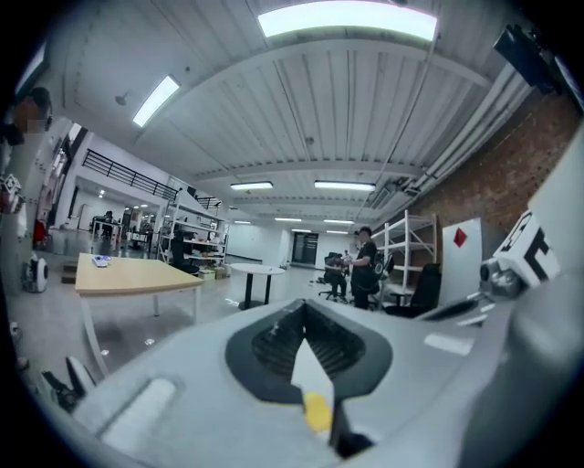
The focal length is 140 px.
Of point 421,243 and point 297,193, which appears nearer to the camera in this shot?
point 421,243

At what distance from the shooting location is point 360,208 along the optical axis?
3.741m

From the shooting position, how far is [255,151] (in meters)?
2.147

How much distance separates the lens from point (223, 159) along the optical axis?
2403mm

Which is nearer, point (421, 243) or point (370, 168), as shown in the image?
point (421, 243)

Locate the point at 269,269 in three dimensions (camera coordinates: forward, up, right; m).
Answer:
(2.246, -0.618, -0.436)

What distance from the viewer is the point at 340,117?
132.2cm

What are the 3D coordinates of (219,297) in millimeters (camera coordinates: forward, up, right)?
(2166, -1178, -1377)

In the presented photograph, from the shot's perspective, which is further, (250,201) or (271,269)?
(250,201)

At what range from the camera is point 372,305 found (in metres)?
2.551

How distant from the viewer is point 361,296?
1686 millimetres

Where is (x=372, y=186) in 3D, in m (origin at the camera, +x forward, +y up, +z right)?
(2.136, 0.809, 1.340)

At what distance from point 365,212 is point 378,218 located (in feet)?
2.424

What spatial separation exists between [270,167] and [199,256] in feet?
8.864

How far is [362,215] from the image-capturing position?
4343mm

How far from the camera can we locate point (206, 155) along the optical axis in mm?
2254

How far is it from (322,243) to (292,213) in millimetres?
1636

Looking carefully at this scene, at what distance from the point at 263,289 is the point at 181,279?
2.278m

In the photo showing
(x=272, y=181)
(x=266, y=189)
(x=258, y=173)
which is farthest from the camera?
(x=266, y=189)

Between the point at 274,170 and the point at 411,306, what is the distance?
309.4 cm

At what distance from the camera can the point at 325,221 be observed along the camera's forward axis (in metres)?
4.660

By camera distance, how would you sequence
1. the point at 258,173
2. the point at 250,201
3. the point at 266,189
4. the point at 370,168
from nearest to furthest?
the point at 370,168 < the point at 258,173 < the point at 266,189 < the point at 250,201

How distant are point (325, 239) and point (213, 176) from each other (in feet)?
13.733
